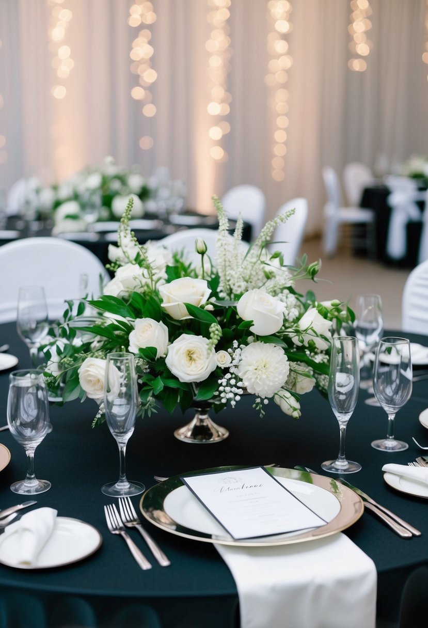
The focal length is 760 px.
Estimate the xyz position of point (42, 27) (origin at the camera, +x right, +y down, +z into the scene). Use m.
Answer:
(-1.64, -2.75, 7.30)

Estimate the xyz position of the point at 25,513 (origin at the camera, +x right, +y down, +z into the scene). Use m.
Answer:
(-0.28, 0.30, 1.14)

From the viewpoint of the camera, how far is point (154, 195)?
16.7ft

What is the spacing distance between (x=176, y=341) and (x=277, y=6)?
27.6 ft

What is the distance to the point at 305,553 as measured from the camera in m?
1.01

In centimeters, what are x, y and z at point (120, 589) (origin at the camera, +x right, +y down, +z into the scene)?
(-11, 34, 93)

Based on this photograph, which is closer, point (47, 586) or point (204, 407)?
point (47, 586)

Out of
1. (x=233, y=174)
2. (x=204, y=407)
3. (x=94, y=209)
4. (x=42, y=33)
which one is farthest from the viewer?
(x=233, y=174)

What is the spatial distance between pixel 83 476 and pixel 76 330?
0.29m

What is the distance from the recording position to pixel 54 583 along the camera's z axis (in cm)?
94

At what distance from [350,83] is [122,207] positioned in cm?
649

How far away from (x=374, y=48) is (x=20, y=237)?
749cm

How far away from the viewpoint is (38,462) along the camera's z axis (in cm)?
133

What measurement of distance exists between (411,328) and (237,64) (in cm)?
665

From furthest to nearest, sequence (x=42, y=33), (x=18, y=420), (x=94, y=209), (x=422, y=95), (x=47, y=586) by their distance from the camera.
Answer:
(x=422, y=95) > (x=42, y=33) > (x=94, y=209) > (x=18, y=420) > (x=47, y=586)

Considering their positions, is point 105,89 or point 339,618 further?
point 105,89

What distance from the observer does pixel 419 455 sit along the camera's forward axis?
4.51 feet

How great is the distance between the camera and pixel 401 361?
131 centimetres

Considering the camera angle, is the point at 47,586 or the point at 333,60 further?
the point at 333,60

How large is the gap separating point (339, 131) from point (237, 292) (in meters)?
9.00

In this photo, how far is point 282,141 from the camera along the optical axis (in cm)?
935

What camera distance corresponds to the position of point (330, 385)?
124 cm

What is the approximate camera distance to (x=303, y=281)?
7148 mm
